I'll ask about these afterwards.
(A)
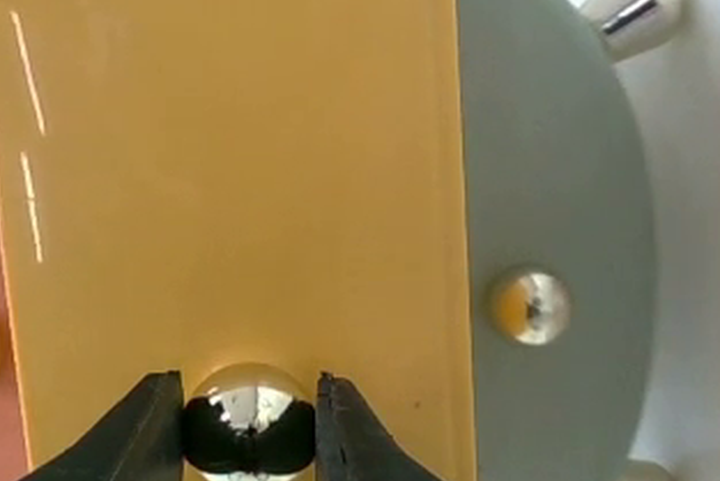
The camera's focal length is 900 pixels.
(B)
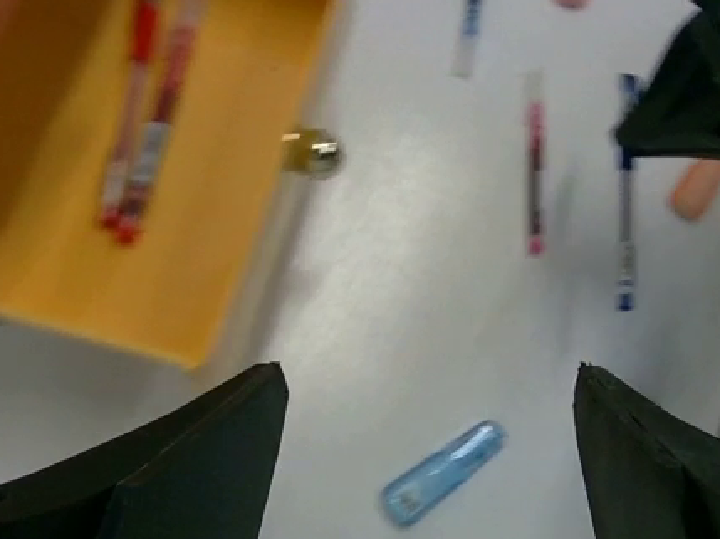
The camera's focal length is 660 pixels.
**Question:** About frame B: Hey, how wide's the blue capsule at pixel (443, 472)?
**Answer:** 1.0in

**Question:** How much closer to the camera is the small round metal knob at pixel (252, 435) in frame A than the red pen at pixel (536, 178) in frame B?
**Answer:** 13.0in

